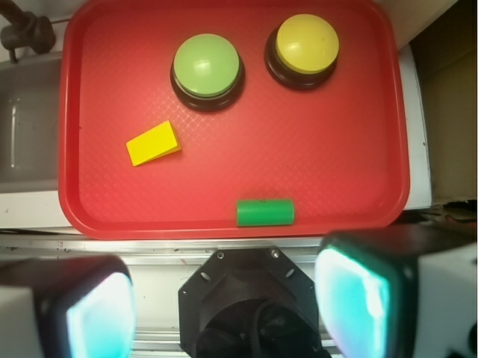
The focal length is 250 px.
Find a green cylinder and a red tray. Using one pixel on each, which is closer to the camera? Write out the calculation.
Green cylinder: pixel (265, 212), depth ≈ 26.7 cm
Red tray: pixel (337, 156), depth ≈ 29.6 cm
Comparison: 26.7 < 29.6
Closer: green cylinder
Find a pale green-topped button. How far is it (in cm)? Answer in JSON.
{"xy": [208, 70], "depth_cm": 25.8}
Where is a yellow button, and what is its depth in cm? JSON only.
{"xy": [304, 47], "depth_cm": 26.0}
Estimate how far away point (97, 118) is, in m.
0.294
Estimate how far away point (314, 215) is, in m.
0.292
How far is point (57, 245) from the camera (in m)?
0.287
